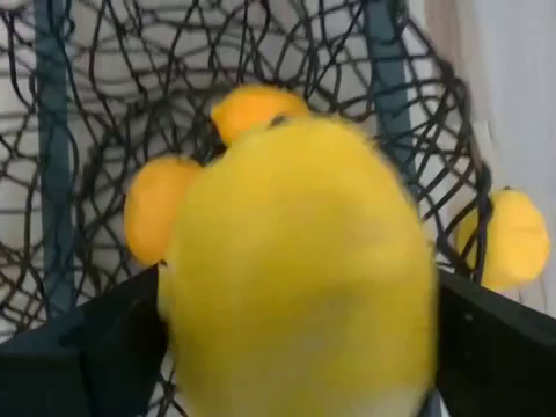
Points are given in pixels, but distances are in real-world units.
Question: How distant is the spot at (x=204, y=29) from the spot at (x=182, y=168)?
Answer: 14.1 cm

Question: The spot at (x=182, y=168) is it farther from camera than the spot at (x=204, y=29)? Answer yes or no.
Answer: No

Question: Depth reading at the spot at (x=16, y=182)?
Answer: 28.8 cm

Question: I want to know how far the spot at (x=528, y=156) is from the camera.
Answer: 29.9 cm

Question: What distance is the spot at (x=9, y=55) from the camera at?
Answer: 29.5 cm

